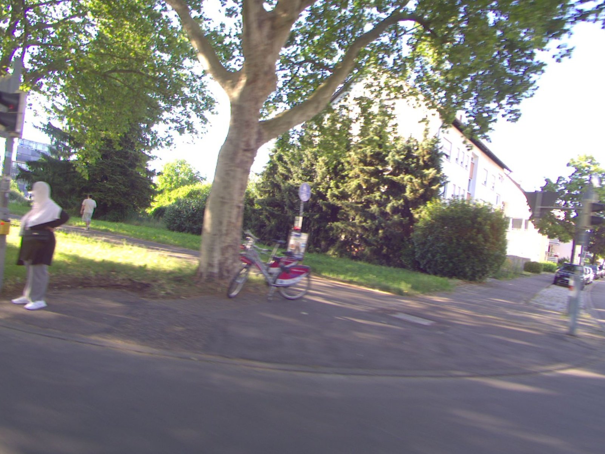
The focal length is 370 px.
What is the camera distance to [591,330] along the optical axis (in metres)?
8.72

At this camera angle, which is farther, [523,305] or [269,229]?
[269,229]

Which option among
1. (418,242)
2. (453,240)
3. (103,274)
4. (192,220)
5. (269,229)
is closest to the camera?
(103,274)

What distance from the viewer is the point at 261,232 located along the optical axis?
89.5 feet

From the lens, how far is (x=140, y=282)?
7.13 metres

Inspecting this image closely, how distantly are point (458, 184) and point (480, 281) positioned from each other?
45.6ft

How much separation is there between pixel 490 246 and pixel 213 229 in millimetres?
13488

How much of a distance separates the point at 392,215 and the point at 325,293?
1335cm

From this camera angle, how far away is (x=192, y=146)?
19353mm

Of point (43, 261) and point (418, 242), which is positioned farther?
point (418, 242)

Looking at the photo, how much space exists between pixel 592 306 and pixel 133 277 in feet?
57.0

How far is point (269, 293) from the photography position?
7.05m

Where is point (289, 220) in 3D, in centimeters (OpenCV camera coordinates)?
(-88, -43, 2549)

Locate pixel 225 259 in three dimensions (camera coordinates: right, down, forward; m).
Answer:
(-1.54, 0.63, 7.58)

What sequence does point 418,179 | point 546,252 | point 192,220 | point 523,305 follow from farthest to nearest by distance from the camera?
point 546,252, point 192,220, point 418,179, point 523,305

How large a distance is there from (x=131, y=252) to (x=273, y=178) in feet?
57.3

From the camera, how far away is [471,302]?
10.5 metres

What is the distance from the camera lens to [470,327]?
23.6 ft

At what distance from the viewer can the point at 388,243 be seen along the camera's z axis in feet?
68.5

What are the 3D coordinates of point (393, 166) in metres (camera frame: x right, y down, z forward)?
(5.18, -3.30, 21.02)

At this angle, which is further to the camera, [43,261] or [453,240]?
[453,240]

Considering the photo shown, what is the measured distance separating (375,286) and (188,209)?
22.9 meters

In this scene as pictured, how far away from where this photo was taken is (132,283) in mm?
6914
